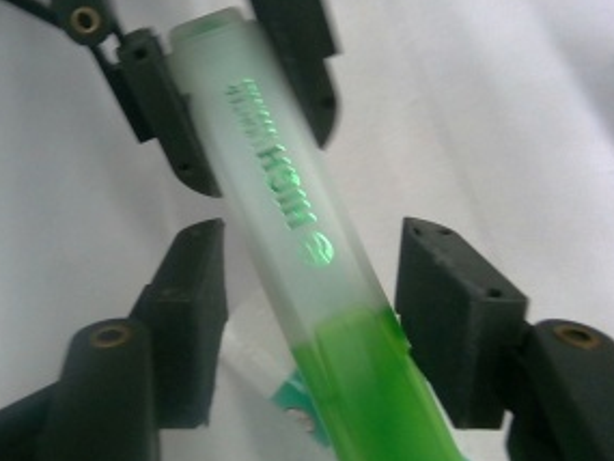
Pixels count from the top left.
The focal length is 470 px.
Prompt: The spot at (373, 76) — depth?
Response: The camera sees the spot at (373, 76) at a depth of 202 millimeters.

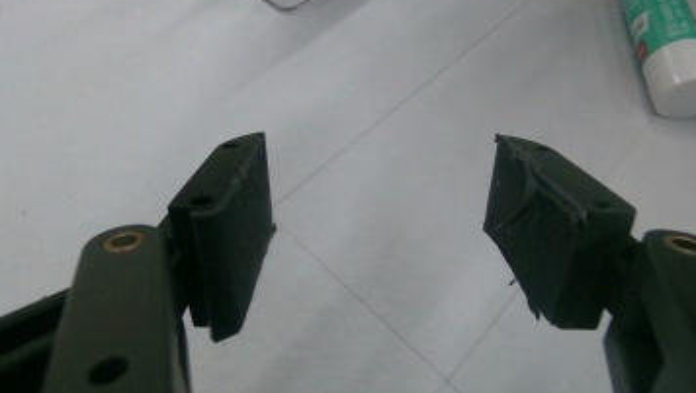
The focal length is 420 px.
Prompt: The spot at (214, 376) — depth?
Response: The camera sees the spot at (214, 376) at a depth of 138 millimeters.

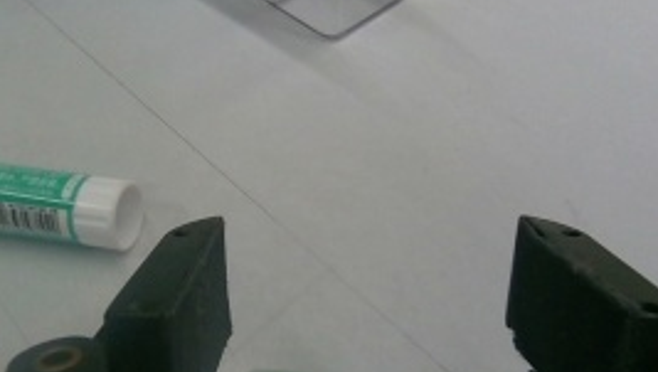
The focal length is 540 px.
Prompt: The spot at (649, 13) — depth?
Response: The camera sees the spot at (649, 13) at a depth of 285 millimeters.

